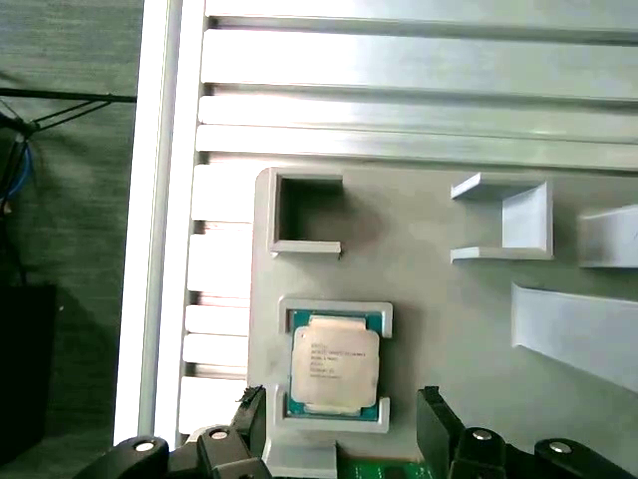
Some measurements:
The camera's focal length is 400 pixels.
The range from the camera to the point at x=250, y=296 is 8 in.
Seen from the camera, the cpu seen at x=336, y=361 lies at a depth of 8 in.
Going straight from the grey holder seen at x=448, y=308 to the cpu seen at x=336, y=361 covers 3 in.
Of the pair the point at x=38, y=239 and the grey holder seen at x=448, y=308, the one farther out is the point at x=38, y=239.
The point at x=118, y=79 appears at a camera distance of 43 in.
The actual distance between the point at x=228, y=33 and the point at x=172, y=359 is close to 7 in.
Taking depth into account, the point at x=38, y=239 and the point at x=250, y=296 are 45 in apart.
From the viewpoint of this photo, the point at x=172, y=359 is 9 in away.
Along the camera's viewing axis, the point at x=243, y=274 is 9 in out.
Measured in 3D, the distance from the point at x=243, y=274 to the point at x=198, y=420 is 3 in.
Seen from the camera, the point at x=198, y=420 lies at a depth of 9 in.
